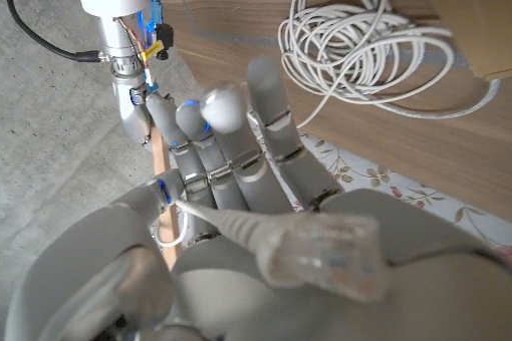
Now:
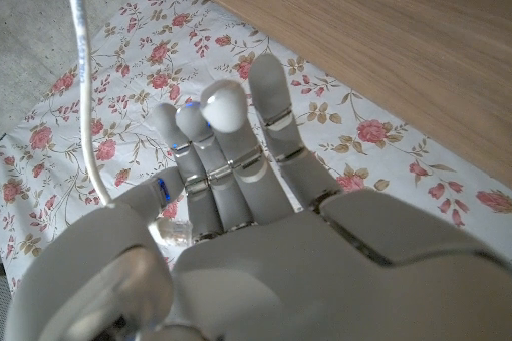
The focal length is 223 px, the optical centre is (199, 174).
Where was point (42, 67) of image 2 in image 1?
[126, 183]
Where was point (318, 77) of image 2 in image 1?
[409, 188]
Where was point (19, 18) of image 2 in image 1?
[113, 153]
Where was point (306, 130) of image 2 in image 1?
hidden
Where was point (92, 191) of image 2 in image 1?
hidden
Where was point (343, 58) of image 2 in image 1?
[441, 174]
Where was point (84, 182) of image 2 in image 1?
hidden
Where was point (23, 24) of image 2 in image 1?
[115, 156]
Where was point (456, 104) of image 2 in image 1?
out of view
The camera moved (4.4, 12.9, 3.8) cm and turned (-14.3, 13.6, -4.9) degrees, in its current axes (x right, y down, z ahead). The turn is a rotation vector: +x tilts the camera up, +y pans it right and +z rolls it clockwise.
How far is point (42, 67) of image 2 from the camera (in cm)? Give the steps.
Same point in image 1: (126, 183)
Lens distortion: small, but non-square pixels can throw off triangulation
Depth ≈ 80.4 cm
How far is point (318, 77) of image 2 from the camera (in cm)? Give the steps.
Same point in image 1: (409, 188)
Lens distortion: small, but non-square pixels can throw off triangulation
Depth ≈ 48.3 cm
